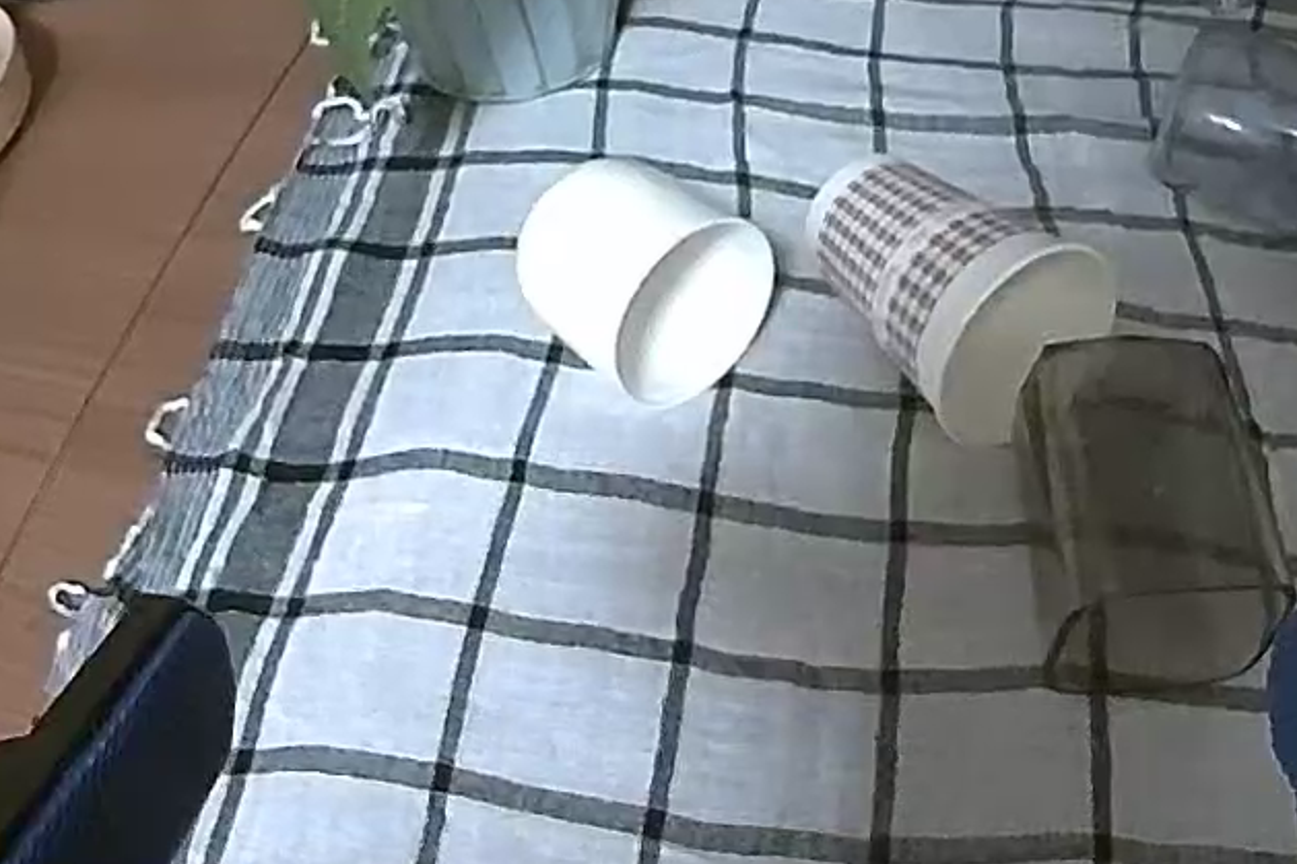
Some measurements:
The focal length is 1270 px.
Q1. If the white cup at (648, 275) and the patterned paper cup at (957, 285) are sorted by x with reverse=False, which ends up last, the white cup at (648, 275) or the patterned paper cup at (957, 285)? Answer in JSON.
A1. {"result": "the patterned paper cup"}

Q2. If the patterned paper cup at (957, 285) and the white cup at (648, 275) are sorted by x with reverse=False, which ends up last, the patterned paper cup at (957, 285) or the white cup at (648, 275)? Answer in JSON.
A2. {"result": "the patterned paper cup"}

